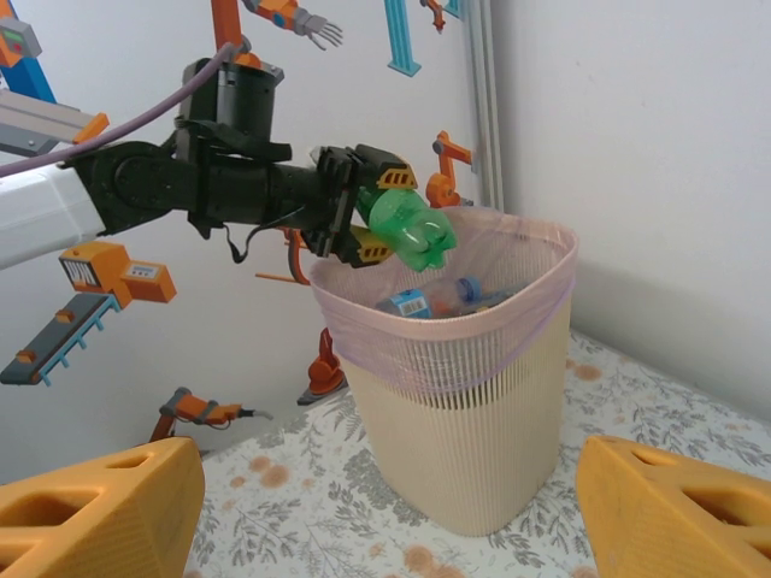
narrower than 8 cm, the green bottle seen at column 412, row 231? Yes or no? yes
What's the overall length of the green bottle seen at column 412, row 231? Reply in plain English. Around 8.5 cm long.
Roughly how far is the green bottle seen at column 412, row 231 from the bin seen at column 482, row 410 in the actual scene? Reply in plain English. Just about 17.6 cm.
